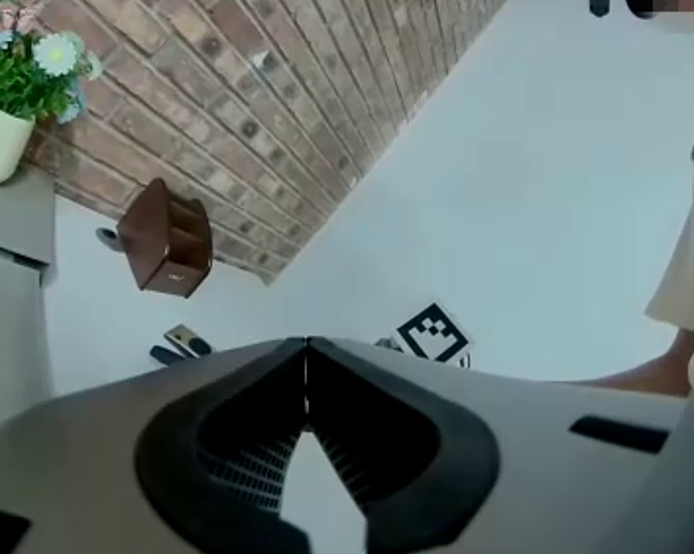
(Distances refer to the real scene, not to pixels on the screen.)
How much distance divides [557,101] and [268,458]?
3.615 ft

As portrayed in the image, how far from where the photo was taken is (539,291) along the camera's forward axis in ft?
2.322

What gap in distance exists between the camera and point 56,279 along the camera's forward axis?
0.249 meters

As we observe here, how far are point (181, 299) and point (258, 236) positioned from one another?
0.333m

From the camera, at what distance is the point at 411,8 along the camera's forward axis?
21.86 inches

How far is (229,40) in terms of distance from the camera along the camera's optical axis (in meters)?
0.353

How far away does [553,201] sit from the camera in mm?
720

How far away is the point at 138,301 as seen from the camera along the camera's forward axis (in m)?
0.358

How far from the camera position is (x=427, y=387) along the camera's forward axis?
0.266 feet

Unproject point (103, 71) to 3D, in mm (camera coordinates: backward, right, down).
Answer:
(-260, -338, -268)

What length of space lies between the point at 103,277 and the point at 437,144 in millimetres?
901

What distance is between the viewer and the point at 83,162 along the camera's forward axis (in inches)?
12.89

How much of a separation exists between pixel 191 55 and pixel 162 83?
0.065 meters

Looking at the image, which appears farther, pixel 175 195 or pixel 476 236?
pixel 476 236

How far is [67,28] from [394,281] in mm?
862

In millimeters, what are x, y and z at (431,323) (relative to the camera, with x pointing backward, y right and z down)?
(-295, 81, 46)

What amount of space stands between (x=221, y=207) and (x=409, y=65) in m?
0.648

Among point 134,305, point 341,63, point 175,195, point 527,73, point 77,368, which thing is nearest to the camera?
point 77,368

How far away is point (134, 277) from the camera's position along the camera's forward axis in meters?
0.383

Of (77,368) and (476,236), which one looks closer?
(77,368)

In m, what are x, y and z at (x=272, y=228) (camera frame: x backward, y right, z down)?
(-0.766, -0.198, -0.124)

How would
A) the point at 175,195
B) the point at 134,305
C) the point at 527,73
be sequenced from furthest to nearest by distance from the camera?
the point at 527,73
the point at 175,195
the point at 134,305

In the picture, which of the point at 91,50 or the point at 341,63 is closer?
the point at 91,50
